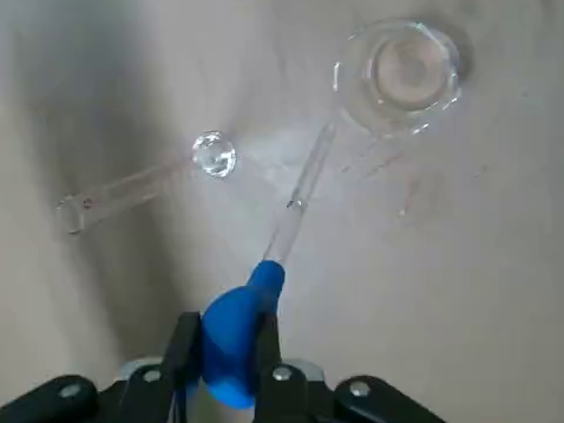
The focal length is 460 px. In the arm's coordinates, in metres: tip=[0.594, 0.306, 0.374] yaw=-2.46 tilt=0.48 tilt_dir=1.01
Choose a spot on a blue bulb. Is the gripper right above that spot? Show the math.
Blue bulb: at (229, 333)
Spot straight below the gripper: (406, 142)
Error right in the image ≈ 0.006 m (measured in the arm's xy plane; from this camera angle, the point appears left of the landing spot)
Error up in the image ≈ 0.009 m (measured in the arm's xy plane; from this camera angle, the point appears below the landing spot)
Image right, in the arm's axes = (cos(yaw), sin(yaw)) = (cos(-2.46), sin(-2.46)) = (-0.777, -0.630)
Image up, in the arm's axes = (-sin(yaw), cos(yaw)) = (0.630, -0.777)
Move = error right × image right + error up × image up = 0.006 × (-0.777, -0.630) + 0.009 × (0.630, -0.777) = (0.001, -0.011) m
Goal = tip + move = (0.594, 0.306) + (0.001, -0.011) = (0.595, 0.295) m
Distance to move = √(0.001² + (-0.011)²) = 0.011 m
Lined up (within 0.02 m)? 0.011 < 0.02, so yes
